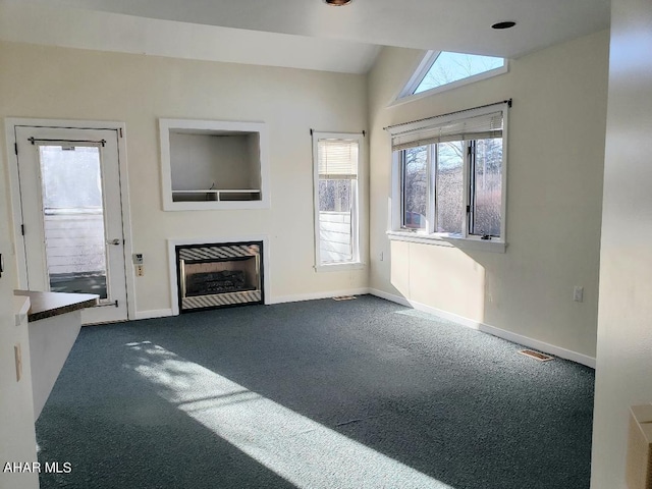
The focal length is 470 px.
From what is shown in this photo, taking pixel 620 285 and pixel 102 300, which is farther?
pixel 102 300

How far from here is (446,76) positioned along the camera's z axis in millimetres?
5004

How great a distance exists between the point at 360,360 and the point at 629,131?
3087 millimetres

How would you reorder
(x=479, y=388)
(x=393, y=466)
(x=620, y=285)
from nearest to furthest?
1. (x=620, y=285)
2. (x=393, y=466)
3. (x=479, y=388)

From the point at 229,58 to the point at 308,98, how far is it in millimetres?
1073

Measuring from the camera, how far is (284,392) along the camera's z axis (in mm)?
3203

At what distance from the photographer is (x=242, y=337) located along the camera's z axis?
178 inches

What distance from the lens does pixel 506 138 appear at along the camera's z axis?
13.8 ft

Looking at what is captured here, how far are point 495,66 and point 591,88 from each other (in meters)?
1.11

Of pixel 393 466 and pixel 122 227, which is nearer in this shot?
pixel 393 466

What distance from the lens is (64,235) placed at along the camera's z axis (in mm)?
4957

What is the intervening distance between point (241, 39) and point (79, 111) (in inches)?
76.1

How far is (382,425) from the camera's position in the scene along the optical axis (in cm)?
272

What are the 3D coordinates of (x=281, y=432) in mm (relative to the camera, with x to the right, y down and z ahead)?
(-252, 1069, 2652)

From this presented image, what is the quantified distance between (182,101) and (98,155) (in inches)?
43.7

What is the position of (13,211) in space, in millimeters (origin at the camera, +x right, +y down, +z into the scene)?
(-3171, -336, 4734)

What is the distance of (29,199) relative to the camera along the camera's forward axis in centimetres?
480

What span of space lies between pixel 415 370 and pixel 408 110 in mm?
3189

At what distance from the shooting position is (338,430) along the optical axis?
8.75 ft

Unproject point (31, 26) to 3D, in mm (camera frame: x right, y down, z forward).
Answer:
(-2909, -2145, 4598)

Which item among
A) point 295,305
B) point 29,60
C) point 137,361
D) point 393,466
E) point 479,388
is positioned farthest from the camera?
point 295,305

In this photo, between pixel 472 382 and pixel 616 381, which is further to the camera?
pixel 472 382

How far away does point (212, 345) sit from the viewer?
4.27 m
